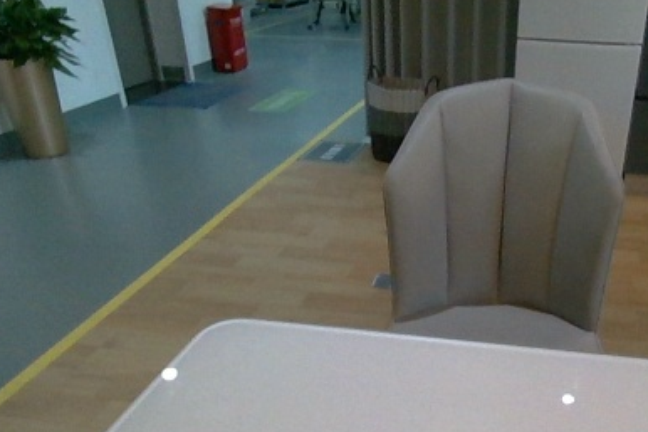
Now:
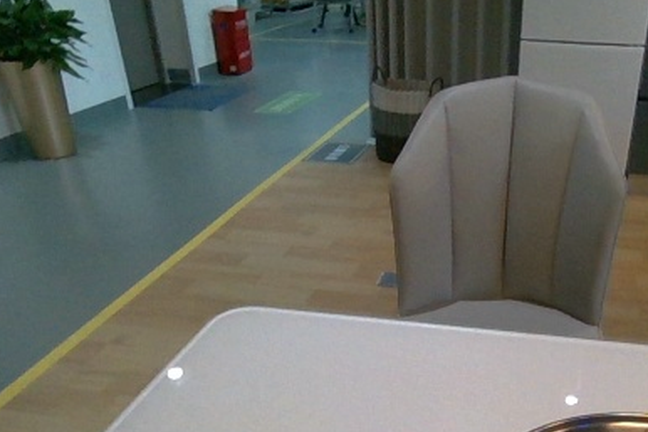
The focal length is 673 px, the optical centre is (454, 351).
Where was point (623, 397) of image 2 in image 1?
[622, 414]
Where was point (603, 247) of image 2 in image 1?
[601, 253]
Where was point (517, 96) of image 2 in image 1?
[513, 99]
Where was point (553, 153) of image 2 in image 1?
[549, 157]
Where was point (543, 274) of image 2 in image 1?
[539, 279]
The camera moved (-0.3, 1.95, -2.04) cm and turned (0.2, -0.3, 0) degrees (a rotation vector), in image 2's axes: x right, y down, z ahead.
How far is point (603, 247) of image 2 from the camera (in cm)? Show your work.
Same point in image 1: (601, 253)
Lens distortion: small
With the camera's turn undone = (601, 253) rotated by (-0.2, 0.3, 0) degrees = (605, 255)
Disparity in y = 255 − 247 = 8 px, too small to triangulate
Depth ≈ 135.7 cm
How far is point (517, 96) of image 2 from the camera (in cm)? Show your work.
Same point in image 1: (513, 99)
Lens distortion: small
With the camera's turn undone = (513, 99) rotated by (-0.2, 0.3, 0) degrees = (516, 102)
Disparity in y = 102 − 96 = 6 px, too small to triangulate
Depth ≈ 134.7 cm
